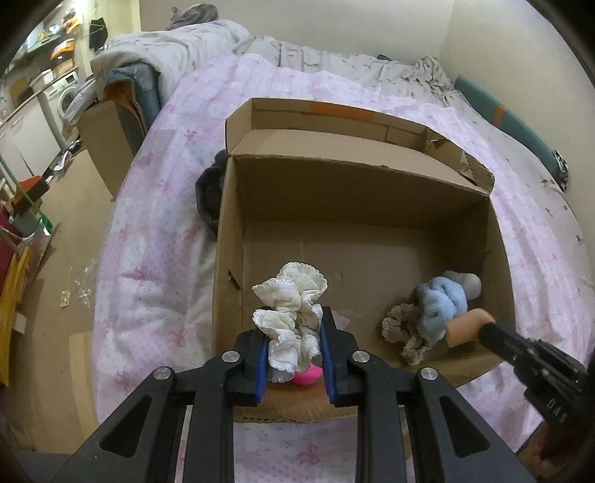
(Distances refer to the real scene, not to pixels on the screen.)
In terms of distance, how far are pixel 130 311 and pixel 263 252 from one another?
168mm

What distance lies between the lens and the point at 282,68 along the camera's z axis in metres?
0.600

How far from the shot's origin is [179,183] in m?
0.290

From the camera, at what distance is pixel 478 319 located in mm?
121

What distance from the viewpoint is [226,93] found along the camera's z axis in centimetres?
40.3

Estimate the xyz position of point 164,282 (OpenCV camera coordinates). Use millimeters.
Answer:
(-147, 33, 227)

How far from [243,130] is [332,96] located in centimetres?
43.3

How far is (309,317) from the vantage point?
10.2cm

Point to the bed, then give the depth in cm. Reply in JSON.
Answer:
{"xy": [156, 238], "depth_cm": 24.3}

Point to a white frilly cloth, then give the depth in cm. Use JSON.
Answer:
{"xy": [294, 312], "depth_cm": 10.0}

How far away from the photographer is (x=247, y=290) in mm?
226

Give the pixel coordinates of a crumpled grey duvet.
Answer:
[175,45]

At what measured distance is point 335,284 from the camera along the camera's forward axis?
23.8cm

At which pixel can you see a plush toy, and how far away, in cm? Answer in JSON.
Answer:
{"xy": [443, 301], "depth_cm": 17.8}

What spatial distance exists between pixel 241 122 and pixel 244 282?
0.167 metres

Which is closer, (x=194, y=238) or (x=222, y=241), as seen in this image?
(x=222, y=241)

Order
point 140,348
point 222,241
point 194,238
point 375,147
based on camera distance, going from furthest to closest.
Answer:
1. point 194,238
2. point 375,147
3. point 140,348
4. point 222,241

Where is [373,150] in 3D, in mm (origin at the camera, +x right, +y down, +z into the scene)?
(85, -110, 219)

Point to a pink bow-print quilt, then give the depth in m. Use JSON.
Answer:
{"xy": [156, 208], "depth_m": 0.257}

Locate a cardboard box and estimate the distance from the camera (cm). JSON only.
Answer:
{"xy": [357, 230], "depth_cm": 26.3}

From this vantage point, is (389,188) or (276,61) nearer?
(389,188)

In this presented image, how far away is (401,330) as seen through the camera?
0.710 feet

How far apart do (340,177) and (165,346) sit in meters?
0.228
